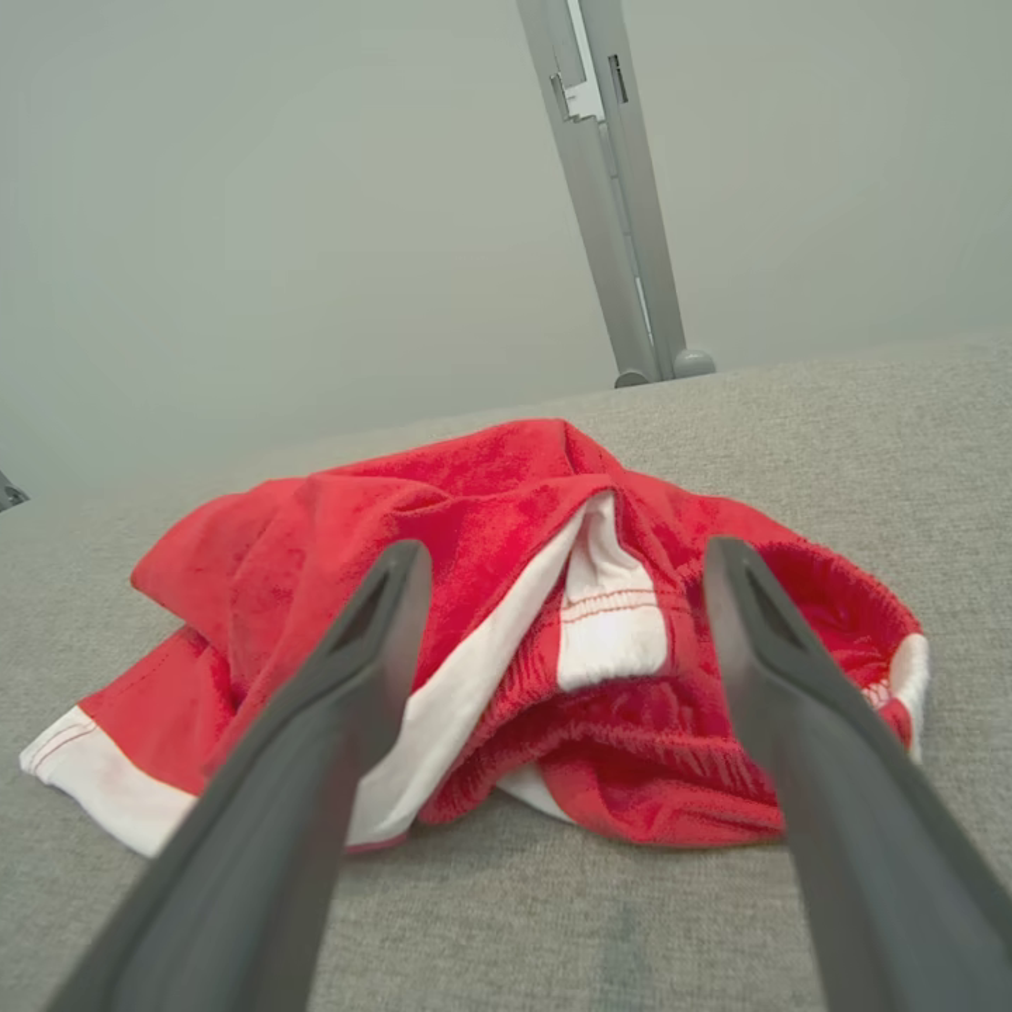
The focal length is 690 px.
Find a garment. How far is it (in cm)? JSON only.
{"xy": [537, 522], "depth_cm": 16.0}
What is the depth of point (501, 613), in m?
0.148
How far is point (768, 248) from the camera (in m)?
0.581
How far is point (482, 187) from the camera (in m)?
0.601
